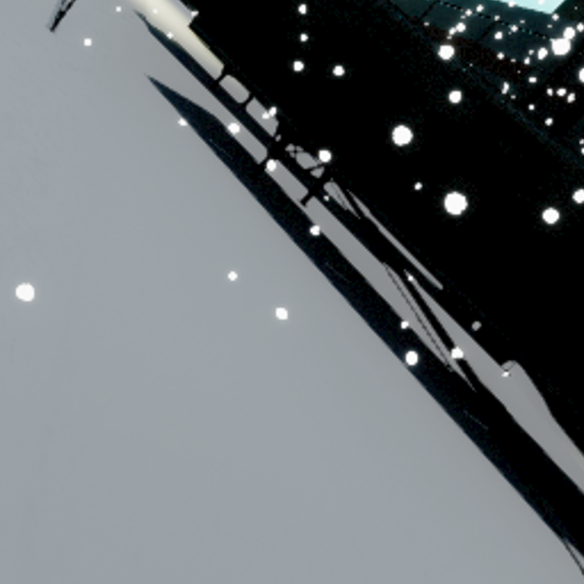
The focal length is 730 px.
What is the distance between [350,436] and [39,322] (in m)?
3.79

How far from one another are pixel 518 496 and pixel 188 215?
6283mm

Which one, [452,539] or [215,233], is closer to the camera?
[452,539]

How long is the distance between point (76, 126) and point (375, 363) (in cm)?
526

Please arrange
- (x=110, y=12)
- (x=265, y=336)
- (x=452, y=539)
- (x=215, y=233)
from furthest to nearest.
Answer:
(x=110, y=12) → (x=215, y=233) → (x=265, y=336) → (x=452, y=539)

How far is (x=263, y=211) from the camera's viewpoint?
13.2 meters

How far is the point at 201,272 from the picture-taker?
27.2 feet

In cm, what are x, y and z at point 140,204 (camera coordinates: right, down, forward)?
(-179, -104, 854)

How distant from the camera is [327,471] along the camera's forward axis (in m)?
6.65

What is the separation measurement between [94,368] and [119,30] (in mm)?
14036

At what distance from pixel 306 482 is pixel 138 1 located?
69.8ft

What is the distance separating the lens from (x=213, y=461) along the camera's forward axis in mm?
5323

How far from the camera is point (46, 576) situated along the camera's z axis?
136 inches

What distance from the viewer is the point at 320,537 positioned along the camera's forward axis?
5.63 metres

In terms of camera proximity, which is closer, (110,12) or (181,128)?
(181,128)

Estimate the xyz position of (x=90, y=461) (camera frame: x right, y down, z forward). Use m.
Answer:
(-1.19, 1.00, 4.32)

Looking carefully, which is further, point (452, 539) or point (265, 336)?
point (265, 336)

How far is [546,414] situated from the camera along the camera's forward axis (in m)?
20.5

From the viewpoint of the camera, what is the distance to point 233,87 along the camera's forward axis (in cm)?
2530

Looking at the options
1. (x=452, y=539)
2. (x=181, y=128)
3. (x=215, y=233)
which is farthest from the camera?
(x=181, y=128)

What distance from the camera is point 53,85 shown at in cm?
935

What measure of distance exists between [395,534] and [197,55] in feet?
69.7

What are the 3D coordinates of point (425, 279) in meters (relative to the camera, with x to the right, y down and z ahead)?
(3.68, -0.37, 20.25)
